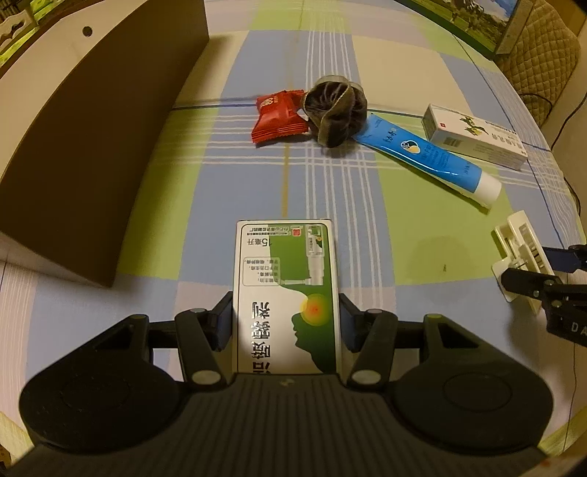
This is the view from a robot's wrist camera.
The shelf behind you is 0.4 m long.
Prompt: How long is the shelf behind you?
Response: The shelf behind you is 0.4 m long.

Prompt: is the brown-sided open box near column 84, row 121 nearer to camera compared to the dark scrunchie near column 336, row 108
Response: Yes.

Prompt: I need the actual distance from the long white ointment box near column 477, row 138 to the red snack packet near column 279, row 117, not the on-screen one. Report lengths in inches. Tell me briefly.
Response: Somewhere around 7.4 inches.

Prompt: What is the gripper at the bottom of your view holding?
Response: It is holding a green and white box with printed text on it.

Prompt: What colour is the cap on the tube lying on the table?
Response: White.

Prompt: is the surface at column 306, row 333 behind the red snack packet near column 279, row 117 depth-wise
Response: No.

Prompt: Quick one: depth of the long white ointment box near column 477, row 138 (inches)? Tell me briefly.
Response: The depth is 8.0 inches.

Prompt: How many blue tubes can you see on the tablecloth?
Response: There is one blue tube.

